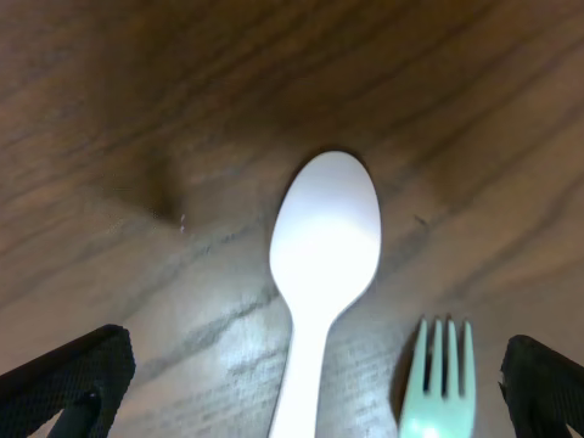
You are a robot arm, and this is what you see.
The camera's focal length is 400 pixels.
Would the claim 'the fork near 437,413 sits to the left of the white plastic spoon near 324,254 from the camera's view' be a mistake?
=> Yes.
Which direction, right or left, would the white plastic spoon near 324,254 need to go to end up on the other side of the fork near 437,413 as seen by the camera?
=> Right.
